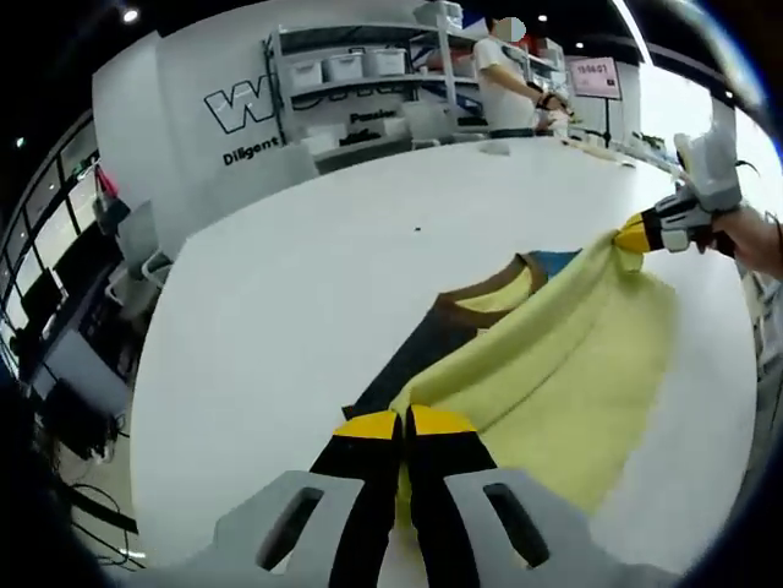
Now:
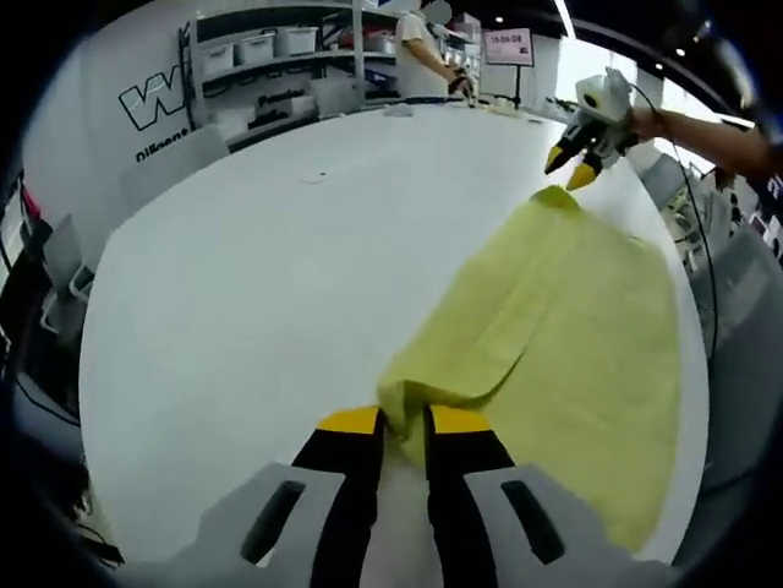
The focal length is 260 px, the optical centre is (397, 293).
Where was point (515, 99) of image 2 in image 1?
[606, 136]
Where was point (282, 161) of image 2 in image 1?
[372, 199]
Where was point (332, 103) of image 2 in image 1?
[424, 128]
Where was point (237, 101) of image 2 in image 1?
[328, 116]
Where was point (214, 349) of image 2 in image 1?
[282, 433]
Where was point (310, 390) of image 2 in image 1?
hidden
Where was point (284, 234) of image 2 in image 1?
[369, 309]
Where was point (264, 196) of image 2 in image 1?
[351, 246]
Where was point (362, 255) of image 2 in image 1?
hidden
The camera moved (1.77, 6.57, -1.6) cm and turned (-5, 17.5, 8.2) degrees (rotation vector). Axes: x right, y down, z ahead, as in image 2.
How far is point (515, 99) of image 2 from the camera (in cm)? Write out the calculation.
In image 1: (606, 136)
Lens distortion: too large to triangulate
Depth by eye ~ 156.3 cm
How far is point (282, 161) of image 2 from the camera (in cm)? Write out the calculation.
In image 1: (372, 199)
Lens distortion: too large to triangulate
Depth by eye ~ 46.0 cm
